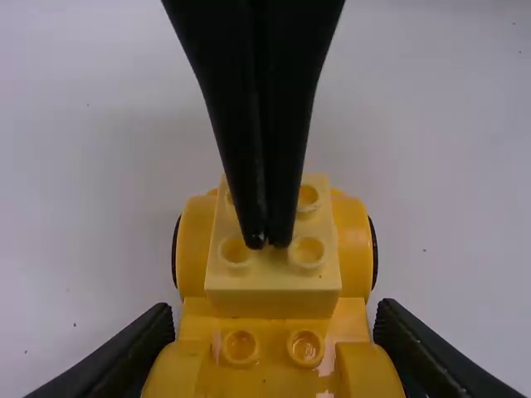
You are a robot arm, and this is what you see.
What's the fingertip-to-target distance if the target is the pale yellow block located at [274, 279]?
Approx. 0.029 m.
